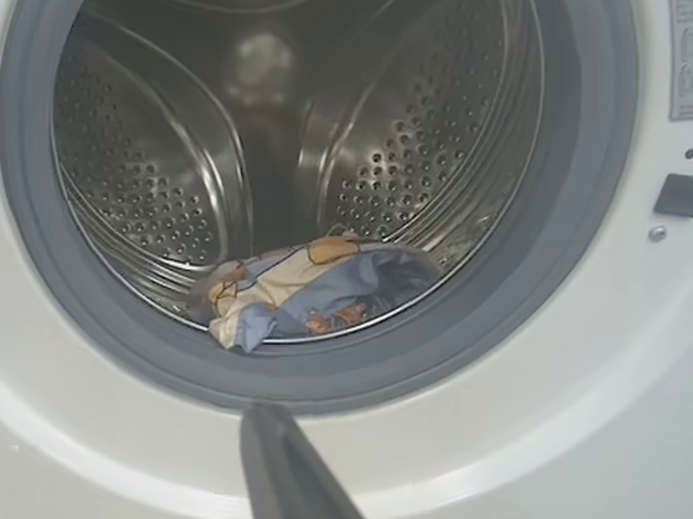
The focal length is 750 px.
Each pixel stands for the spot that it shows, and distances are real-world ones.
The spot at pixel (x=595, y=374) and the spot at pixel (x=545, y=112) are 0.158 m apart.
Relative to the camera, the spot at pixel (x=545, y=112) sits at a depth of 0.458 m.
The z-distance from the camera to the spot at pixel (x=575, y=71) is 0.433 m.
